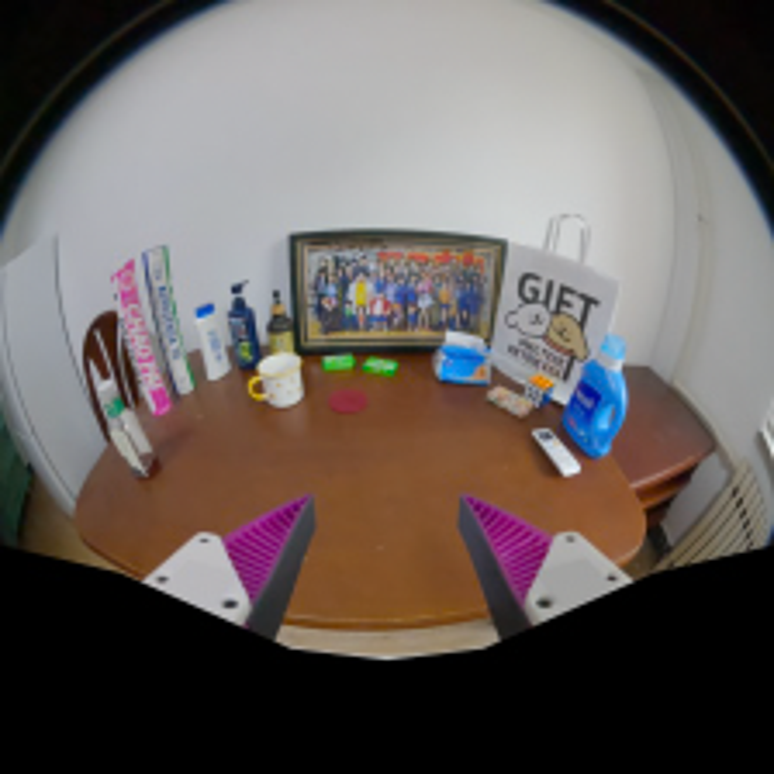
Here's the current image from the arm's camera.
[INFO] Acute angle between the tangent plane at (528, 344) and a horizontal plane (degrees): 86
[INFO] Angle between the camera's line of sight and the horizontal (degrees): 34
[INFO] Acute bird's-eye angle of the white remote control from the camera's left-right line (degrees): 79
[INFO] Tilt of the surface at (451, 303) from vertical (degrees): 11
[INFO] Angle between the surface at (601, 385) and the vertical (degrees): 2
